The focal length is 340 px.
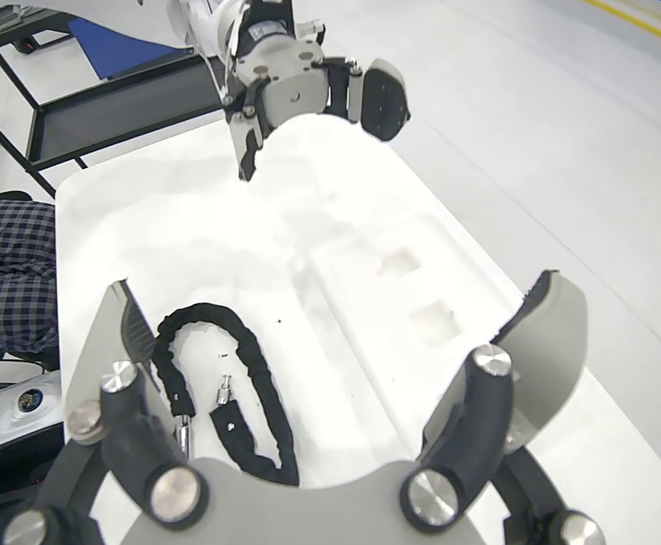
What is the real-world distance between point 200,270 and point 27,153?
92.2 centimetres

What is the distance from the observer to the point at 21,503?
0.61 m

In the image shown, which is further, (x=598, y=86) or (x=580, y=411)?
(x=598, y=86)

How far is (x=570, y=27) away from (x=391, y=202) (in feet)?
8.22

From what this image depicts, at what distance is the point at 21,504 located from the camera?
0.61m

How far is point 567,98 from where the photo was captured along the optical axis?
1.66 meters

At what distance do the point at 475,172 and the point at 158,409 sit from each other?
158.7cm

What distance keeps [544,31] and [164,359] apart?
2.73 metres

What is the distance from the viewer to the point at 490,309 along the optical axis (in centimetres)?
42.6

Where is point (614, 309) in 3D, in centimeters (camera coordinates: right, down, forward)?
(94.1, 12.3, 111.0)

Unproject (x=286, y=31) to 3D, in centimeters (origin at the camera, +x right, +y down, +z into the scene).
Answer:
(-4.0, -21.6, 29.0)

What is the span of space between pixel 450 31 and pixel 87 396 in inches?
103.31

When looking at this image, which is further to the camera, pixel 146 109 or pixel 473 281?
pixel 146 109

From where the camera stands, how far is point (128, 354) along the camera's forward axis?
8.7cm

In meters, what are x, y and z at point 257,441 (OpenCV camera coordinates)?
(-0.085, 0.194, 0.389)

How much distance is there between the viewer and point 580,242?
1.24 meters

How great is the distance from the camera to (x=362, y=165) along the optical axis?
59.3 cm

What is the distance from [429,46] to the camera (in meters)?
1.97

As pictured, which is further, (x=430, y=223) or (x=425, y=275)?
(x=430, y=223)

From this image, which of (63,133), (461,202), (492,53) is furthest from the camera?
(492,53)

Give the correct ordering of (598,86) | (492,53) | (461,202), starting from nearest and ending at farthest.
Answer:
(461,202), (598,86), (492,53)

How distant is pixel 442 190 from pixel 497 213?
236mm

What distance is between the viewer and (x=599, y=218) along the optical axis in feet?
4.24
